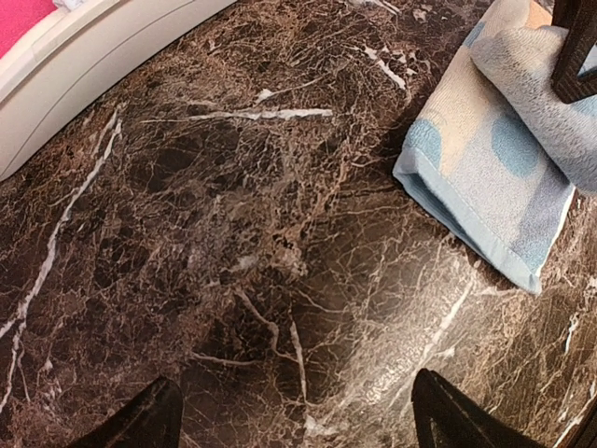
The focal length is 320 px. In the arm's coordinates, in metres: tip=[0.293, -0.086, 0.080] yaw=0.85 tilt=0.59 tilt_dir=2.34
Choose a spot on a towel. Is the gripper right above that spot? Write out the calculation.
Towel: at (471, 163)
Spot straight below the gripper: (290, 350)
Offset right in the image ≈ 0.109 m
Offset up in the image ≈ 0.101 m
Image right, in the arm's axes = (cos(yaw), sin(yaw)) = (cos(0.85), sin(0.85)) = (0.660, 0.751)
Image up, in the arm's axes = (-sin(yaw), cos(yaw)) = (-0.751, 0.660)
Move = offset right × image right + offset up × image up = 0.109 × (0.660, 0.751) + 0.101 × (-0.751, 0.660) = (-0.004, 0.149) m
New position = tip + move = (0.293, -0.086) + (-0.004, 0.149) = (0.289, 0.063) m
Distance to move = √((-0.004)² + 0.149²) = 0.149 m
Lined up (within 0.02 m)? 0.149 ≥ 0.02, so no
